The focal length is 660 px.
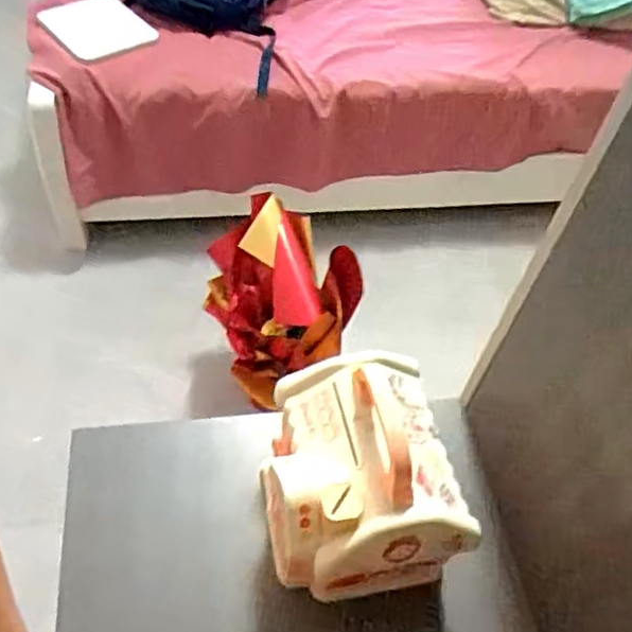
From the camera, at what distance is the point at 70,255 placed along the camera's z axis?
1.64m

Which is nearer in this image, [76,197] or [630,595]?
[630,595]

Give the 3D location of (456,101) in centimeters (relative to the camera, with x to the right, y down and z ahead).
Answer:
(30.6, -46.9, 145.2)

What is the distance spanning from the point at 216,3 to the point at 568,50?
0.77m

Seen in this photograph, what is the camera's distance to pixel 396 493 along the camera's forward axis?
50.8 centimetres

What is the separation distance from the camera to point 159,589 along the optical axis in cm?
64.4

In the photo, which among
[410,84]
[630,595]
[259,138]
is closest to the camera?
[630,595]

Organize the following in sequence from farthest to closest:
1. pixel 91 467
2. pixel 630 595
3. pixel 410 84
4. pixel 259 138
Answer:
pixel 259 138, pixel 410 84, pixel 91 467, pixel 630 595

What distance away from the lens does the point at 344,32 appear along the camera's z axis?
4.639ft

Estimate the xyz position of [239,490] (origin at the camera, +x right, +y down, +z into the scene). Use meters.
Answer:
(-0.077, 0.174, 0.664)

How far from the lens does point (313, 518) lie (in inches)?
20.83

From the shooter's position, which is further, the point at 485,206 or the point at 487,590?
the point at 485,206

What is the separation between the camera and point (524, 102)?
148.0cm

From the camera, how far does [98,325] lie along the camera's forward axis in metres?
1.64

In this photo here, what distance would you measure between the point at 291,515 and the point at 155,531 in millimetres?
187

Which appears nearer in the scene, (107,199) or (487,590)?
(487,590)

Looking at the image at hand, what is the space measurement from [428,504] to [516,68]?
115.9cm

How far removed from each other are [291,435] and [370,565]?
0.418 ft

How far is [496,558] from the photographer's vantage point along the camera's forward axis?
25.39 inches

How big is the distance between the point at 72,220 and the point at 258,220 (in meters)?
0.60

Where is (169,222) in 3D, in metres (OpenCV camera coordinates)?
(-0.361, -0.230, 1.604)

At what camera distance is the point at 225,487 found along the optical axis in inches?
26.19

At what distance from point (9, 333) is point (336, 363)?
133.6cm
